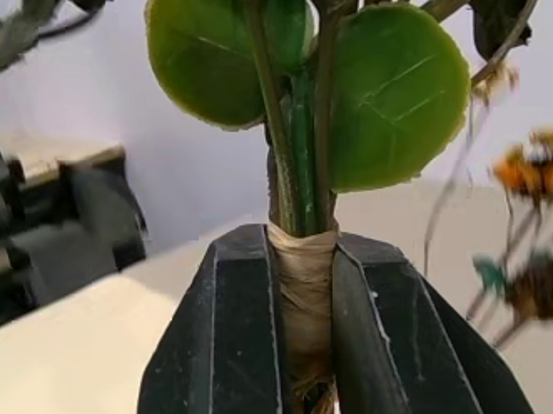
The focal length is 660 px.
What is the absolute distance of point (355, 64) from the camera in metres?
0.09

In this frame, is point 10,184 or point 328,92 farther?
point 10,184

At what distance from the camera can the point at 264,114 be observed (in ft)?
0.31

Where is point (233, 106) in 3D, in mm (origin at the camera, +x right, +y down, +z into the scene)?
(-6, -14, 93)

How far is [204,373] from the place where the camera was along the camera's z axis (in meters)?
0.07

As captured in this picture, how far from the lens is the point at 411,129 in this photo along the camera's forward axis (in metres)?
0.09

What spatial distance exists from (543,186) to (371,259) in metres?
0.23

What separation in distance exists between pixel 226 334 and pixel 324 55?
0.132 ft

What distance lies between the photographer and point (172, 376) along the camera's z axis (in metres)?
0.07

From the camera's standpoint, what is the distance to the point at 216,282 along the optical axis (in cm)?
8.1

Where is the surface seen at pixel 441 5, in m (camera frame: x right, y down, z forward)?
(0.025, -0.031, 0.100)

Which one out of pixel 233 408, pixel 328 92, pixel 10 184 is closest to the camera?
pixel 233 408

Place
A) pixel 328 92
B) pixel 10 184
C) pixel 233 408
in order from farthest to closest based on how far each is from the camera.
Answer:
pixel 10 184 > pixel 328 92 > pixel 233 408

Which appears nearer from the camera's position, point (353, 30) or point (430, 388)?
point (430, 388)

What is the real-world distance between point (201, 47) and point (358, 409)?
0.167 feet

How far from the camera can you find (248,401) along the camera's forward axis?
6.2cm

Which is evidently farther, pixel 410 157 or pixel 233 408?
pixel 410 157

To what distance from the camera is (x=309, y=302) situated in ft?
0.31

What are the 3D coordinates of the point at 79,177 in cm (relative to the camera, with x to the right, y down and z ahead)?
(-6.7, -1.0, 22.3)

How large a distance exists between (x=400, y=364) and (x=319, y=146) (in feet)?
0.11

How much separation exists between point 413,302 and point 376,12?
39 mm

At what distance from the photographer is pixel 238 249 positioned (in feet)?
0.30
